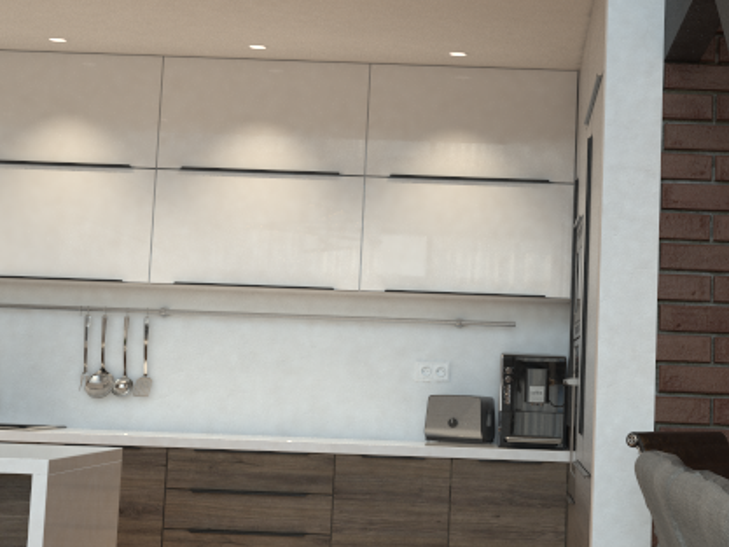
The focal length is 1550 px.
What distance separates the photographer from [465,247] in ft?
20.8

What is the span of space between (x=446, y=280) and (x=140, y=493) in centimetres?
146

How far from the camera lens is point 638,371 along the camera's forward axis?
4.17 meters

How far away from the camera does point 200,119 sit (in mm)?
6469

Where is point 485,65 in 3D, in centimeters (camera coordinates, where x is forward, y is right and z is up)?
(635, 50, 86)

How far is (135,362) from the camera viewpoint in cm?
674

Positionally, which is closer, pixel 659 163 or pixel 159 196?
pixel 659 163

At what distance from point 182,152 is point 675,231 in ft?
9.20

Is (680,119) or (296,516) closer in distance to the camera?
(680,119)

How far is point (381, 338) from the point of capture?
21.8 ft

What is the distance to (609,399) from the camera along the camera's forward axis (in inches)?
164

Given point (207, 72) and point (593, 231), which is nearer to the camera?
point (593, 231)

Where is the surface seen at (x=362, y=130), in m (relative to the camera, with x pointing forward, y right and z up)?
(6.40, -0.01, 0.59)

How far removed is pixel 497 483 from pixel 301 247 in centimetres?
126

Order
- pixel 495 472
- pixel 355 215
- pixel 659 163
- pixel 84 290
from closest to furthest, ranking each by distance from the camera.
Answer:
pixel 659 163, pixel 495 472, pixel 355 215, pixel 84 290

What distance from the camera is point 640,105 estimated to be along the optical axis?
13.9 feet

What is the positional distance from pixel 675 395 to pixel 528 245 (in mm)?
2192

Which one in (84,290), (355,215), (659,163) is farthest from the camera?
(84,290)

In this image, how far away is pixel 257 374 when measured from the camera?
22.0ft

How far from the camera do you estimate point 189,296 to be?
674 cm

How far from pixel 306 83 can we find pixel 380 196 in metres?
0.57

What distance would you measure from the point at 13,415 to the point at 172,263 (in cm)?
101

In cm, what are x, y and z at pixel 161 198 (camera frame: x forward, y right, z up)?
(646, -83, 31)
